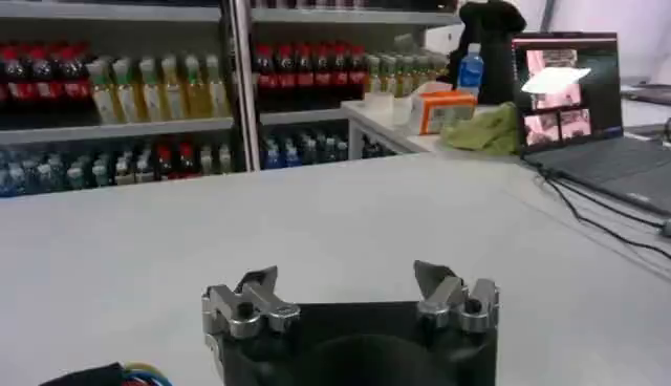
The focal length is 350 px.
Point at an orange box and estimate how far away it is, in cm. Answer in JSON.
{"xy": [441, 107], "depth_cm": 84.4}
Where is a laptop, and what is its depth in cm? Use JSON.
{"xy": [574, 143], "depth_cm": 74.7}
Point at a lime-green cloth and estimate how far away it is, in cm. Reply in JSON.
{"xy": [485, 134], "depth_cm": 73.6}
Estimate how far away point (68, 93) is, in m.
1.103
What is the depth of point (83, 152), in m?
1.352
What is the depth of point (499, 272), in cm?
37.6
